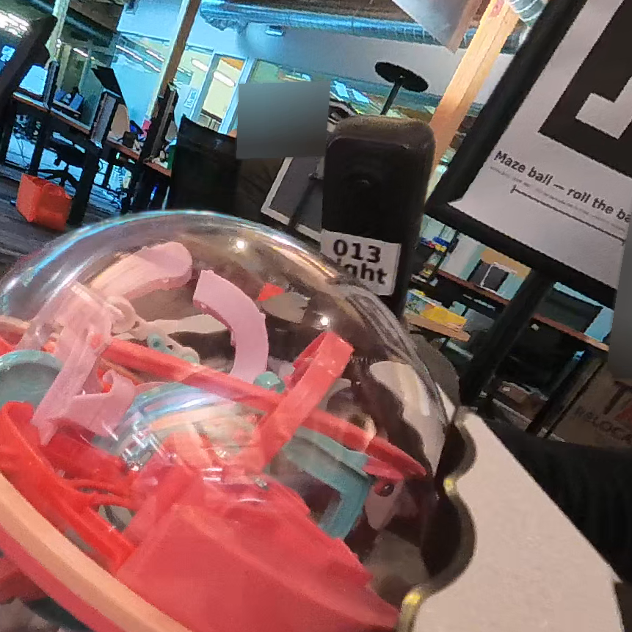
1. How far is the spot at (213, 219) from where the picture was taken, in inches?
6.2 in
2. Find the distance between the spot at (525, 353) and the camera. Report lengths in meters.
4.132 m
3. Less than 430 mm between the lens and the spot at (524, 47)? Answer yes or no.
no
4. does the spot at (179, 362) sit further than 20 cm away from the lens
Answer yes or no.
no
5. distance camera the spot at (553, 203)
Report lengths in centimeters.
59.6 cm
